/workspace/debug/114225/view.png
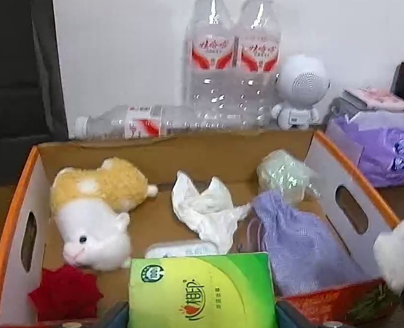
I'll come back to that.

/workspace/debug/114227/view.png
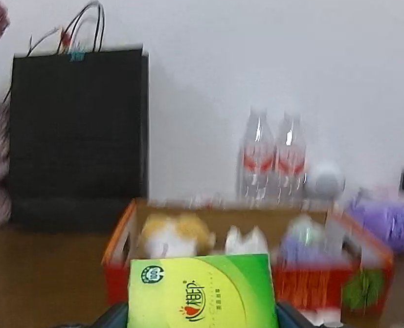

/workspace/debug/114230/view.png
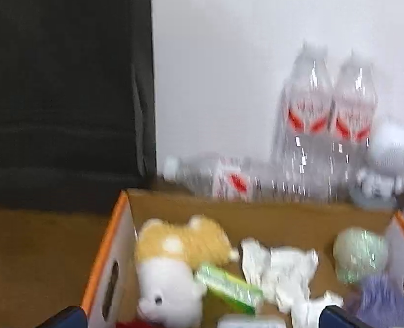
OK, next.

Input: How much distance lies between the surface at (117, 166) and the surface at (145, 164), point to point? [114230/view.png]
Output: 2.0 inches
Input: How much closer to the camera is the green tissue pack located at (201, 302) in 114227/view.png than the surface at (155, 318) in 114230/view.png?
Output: 6.5 inches
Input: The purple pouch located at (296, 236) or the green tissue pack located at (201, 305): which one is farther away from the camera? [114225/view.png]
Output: the purple pouch
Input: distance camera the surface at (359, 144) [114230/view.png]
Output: 18.5 inches
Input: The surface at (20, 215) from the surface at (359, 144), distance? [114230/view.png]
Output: 18.9 inches
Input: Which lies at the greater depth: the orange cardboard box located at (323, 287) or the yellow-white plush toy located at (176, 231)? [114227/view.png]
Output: the yellow-white plush toy
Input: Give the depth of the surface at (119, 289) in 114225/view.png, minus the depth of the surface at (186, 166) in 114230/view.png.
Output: -7.9 inches
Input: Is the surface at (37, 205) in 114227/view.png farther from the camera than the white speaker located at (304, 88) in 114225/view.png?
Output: yes
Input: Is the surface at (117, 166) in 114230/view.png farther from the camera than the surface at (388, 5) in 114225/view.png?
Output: no
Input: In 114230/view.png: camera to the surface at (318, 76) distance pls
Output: 17.7 inches
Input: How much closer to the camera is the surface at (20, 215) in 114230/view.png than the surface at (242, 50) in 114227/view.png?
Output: 9.1 inches
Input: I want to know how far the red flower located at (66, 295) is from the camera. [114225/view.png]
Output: 10.0 inches
